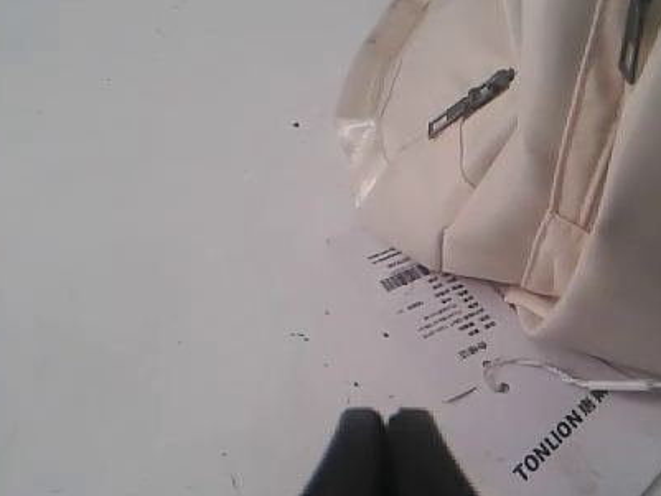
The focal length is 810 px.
- Compare the depth of the surface at (139, 414) and the surface at (272, 106); which is closer to the camera? Answer in JSON.
- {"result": "surface at (139, 414)"}
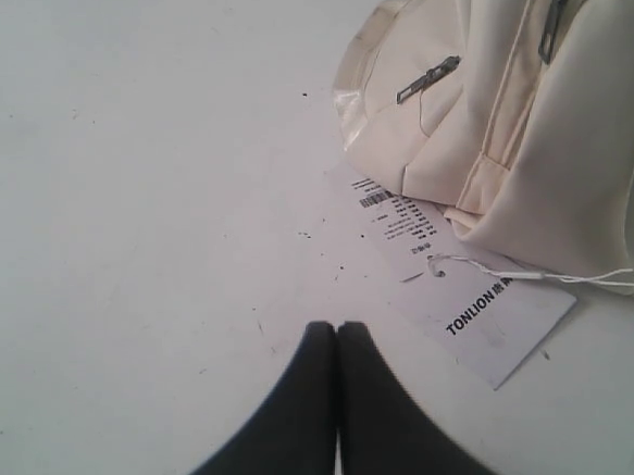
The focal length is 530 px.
- Compare the depth of the surface at (315, 191) and the white paper label at (493, 319); which is closer to the camera? Answer in JSON.
- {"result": "white paper label at (493, 319)"}
